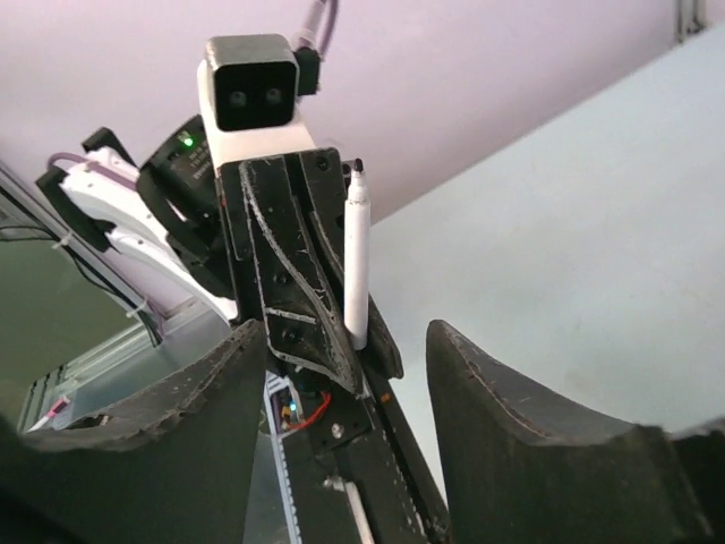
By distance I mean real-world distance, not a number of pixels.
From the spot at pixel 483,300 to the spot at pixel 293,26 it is 44.0 cm.
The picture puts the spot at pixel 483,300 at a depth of 58.4 cm.
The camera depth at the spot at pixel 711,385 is 42.1 cm.
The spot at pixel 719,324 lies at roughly 45.3 cm from the camera.
